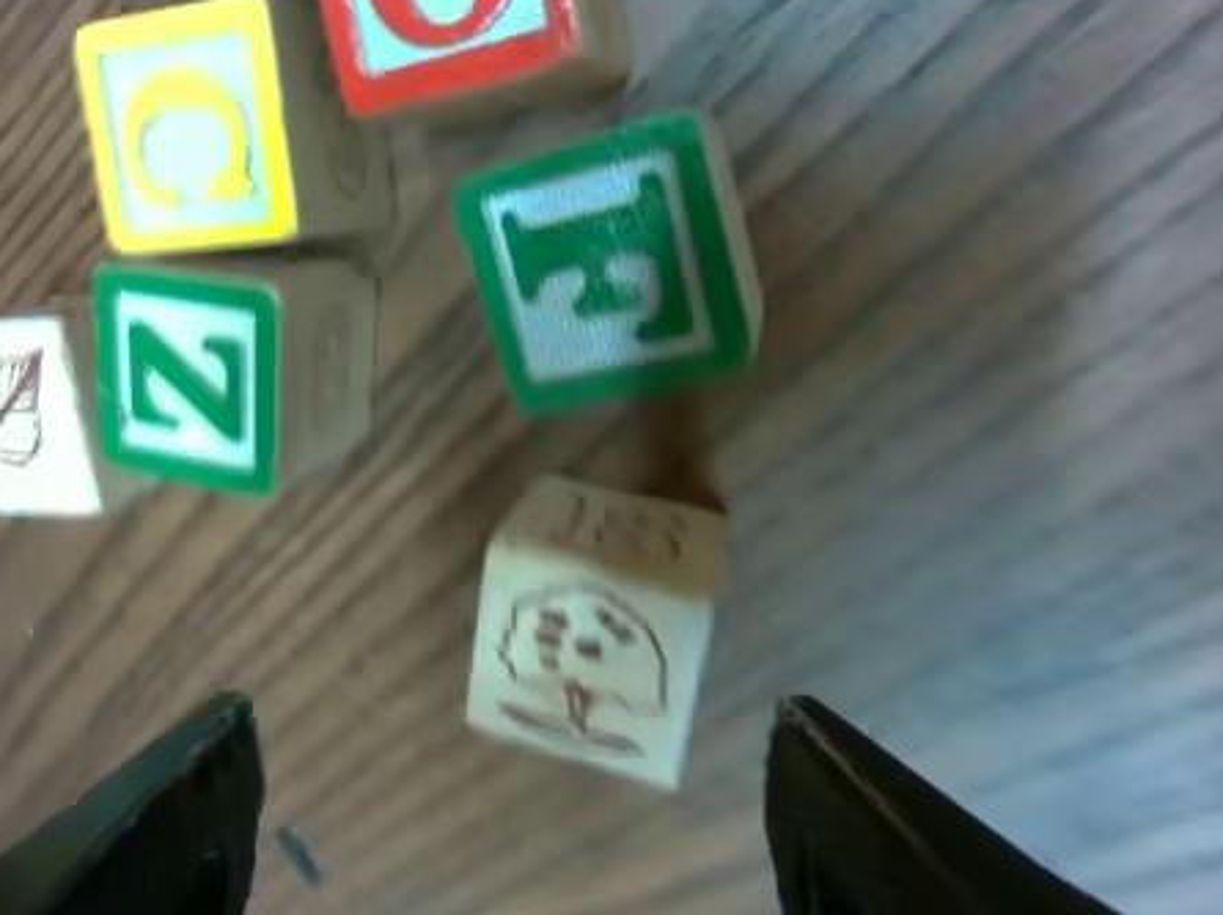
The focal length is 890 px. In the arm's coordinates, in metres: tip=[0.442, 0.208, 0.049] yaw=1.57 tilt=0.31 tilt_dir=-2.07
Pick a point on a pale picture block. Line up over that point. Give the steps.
Pale picture block: at (584, 647)
Spot straight below the gripper: (558, 632)
Offset right in the picture ≈ 0.003 m
Offset up in the picture ≈ -0.001 m
Picture right, in the arm's axes = (cos(yaw), sin(yaw)) = (cos(1.57), sin(1.57)) = (0.001, 1.000)
Picture up, in the arm's axes = (-sin(yaw), cos(yaw)) = (-1.000, 0.001)
Move = offset right × picture right + offset up × picture up = 0.003 × (0.001, 1.000) + (-0.001) × (-1.000, 0.001) = (0.001, 0.003) m
Goal = tip + move = (0.442, 0.208) + (0.001, 0.003) = (0.443, 0.211) m
Distance to move = √(0.001² + 0.003²) = 0.003 m
Lined up to begin with (within 0.02 m)? 0.003 < 0.02, so yes
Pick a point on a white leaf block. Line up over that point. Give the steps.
White leaf block: at (9, 419)
Spot straight below the gripper: (558, 632)
Offset right in the picture ≈ -0.088 m
Offset up in the picture ≈ 0.022 m
Picture right, in the arm's axes = (cos(yaw), sin(yaw)) = (cos(1.57), sin(1.57)) = (0.001, 1.000)
Picture up, in the arm's axes = (-sin(yaw), cos(yaw)) = (-1.000, 0.001)
Move = offset right × picture right + offset up × picture up = -0.088 × (0.001, 1.000) + 0.022 × (-1.000, 0.001) = (-0.022, -0.088) m
Goal = tip + move = (0.442, 0.208) + (-0.022, -0.088) = (0.420, 0.120) m
Distance to move = √((-0.022)² + (-0.088)²) = 0.091 m
Lined up to begin with (within 0.02 m)? 0.091 ≥ 0.02, so no
